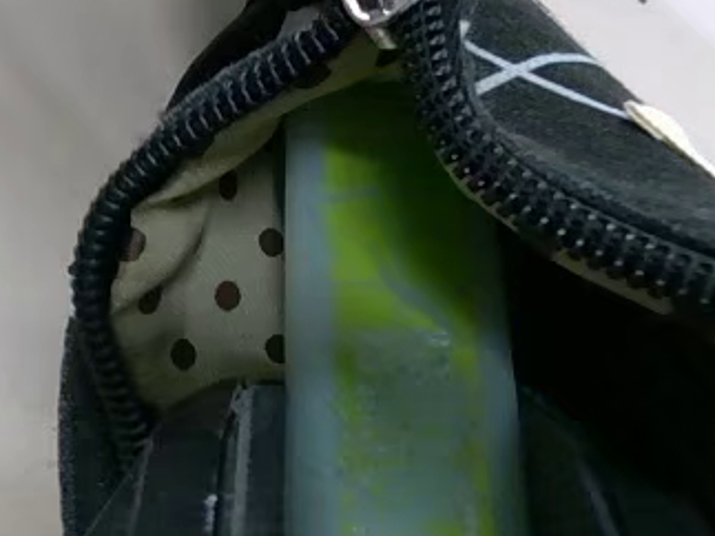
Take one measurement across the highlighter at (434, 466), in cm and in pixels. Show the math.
Physical span ≈ 2.1 cm
Endpoints: (287, 472), (519, 463)
Apparent span = sqrt((519 - 287)^2 + (472 - 463)^2) = 232 px
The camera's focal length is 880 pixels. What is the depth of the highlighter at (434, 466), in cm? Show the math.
Distance from the camera = focal length * physical span / apparent span = 880 * 2.1 / 232 = 8.0 cm
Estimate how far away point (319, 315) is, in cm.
8.4
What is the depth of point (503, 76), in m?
0.083
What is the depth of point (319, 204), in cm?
8.8
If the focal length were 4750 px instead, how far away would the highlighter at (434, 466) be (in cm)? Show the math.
Distance from the camera = focal length * physical span / apparent span = 4750 * 2.1 / 232 = 43.0 cm
